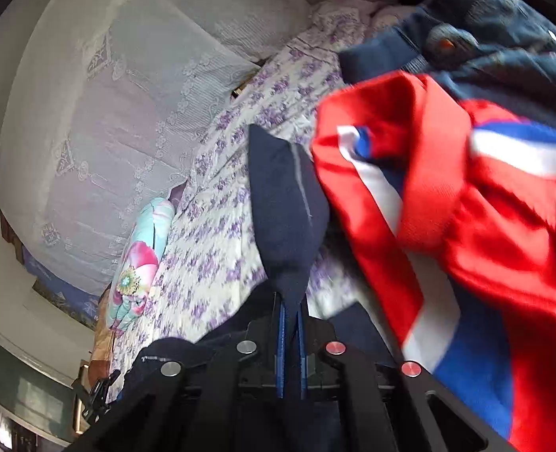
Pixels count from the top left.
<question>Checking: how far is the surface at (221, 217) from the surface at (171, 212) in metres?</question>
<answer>About 0.441 m</answer>
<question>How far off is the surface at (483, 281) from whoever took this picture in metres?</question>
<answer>About 0.070 m</answer>
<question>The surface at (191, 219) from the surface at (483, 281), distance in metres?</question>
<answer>About 0.734 m</answer>
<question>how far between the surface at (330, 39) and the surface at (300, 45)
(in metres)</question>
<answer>About 0.087 m</answer>
